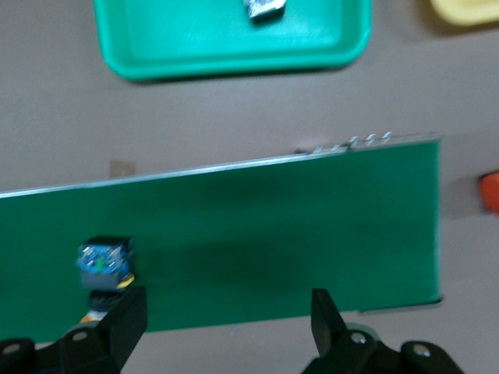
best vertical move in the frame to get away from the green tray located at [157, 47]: down
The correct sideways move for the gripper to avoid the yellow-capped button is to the right.
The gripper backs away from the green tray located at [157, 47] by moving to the right.
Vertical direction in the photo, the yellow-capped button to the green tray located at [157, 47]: up.
